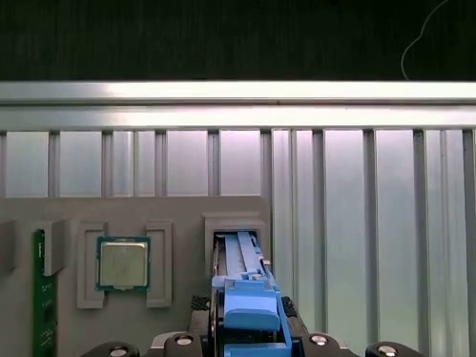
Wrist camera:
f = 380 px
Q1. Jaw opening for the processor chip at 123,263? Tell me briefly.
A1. Probably around 3.5 cm.

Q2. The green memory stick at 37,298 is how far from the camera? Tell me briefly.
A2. 24.5 cm, roughly.

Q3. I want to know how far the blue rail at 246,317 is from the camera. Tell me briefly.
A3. Looks like 11.9 cm.

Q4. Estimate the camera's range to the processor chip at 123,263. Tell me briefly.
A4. Depth: 25.7 cm.

